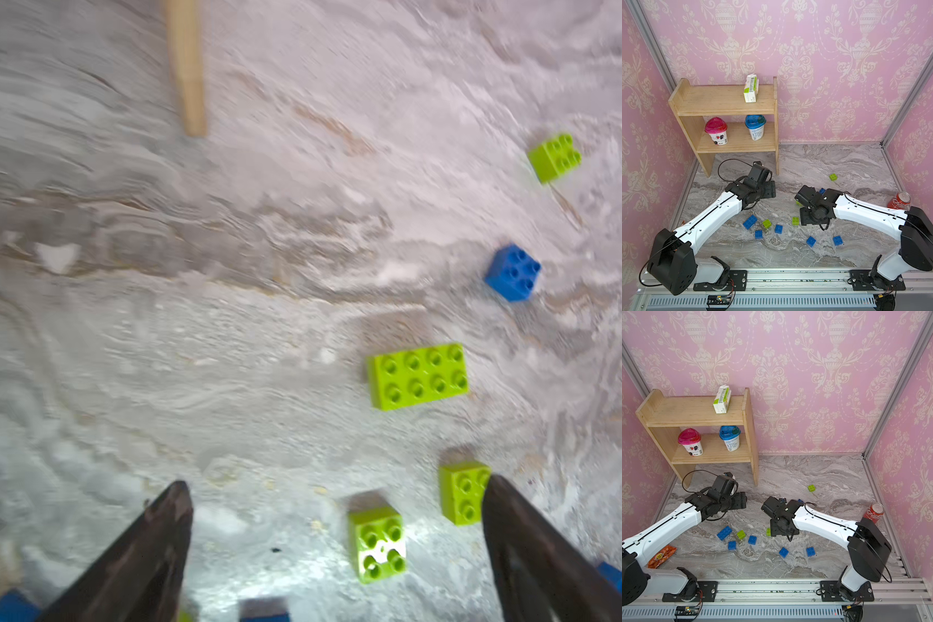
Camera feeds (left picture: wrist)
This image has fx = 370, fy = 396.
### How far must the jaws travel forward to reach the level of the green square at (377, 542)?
Something like 0.077 metres.

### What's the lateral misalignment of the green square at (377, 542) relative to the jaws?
Probably 0.023 metres to the right.

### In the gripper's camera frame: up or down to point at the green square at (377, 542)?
Go down.

